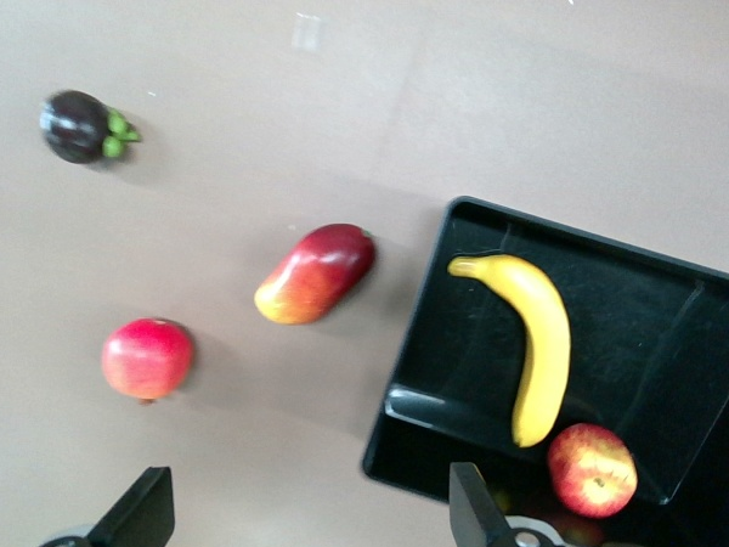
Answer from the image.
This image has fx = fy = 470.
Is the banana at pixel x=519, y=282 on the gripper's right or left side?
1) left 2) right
2)
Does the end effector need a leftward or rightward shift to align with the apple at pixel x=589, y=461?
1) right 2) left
1)
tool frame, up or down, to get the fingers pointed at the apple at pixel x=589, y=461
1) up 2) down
2)
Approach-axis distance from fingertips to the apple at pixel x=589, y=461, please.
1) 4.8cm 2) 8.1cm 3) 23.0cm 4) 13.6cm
3)
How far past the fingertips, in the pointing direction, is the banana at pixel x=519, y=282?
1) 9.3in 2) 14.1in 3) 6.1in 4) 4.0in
1)
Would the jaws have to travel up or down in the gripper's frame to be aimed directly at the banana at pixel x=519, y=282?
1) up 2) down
1)
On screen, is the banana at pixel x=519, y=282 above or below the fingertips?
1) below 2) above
2)
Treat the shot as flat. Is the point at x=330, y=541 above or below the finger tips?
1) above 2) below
2)
